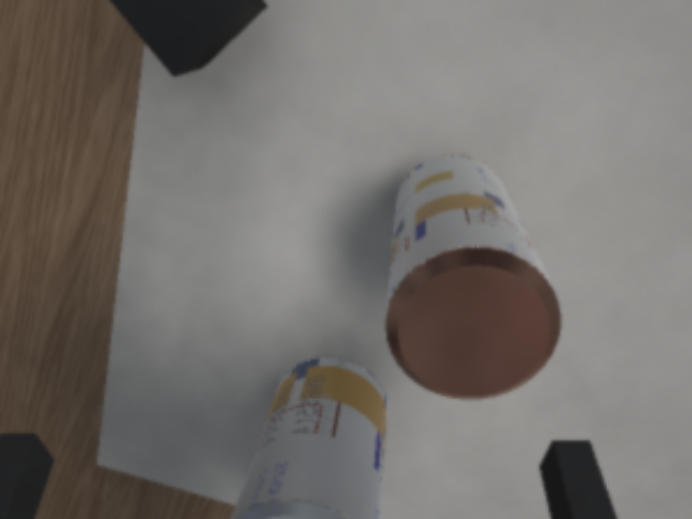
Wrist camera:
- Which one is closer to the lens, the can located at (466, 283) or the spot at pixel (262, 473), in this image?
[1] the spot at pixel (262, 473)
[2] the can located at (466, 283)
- [2] the can located at (466, 283)
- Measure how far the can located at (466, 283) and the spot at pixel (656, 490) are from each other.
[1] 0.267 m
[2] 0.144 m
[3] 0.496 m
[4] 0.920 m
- [1] 0.267 m
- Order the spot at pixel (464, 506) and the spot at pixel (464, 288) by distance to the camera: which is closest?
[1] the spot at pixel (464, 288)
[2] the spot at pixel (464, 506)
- [1] the spot at pixel (464, 288)
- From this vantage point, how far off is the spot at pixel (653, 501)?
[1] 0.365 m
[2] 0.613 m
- [1] 0.365 m
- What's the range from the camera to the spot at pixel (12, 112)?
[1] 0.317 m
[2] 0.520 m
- [1] 0.317 m
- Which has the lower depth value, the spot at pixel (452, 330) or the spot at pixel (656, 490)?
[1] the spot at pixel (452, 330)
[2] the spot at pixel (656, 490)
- [1] the spot at pixel (452, 330)
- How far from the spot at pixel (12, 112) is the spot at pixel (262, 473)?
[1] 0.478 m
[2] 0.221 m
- [2] 0.221 m
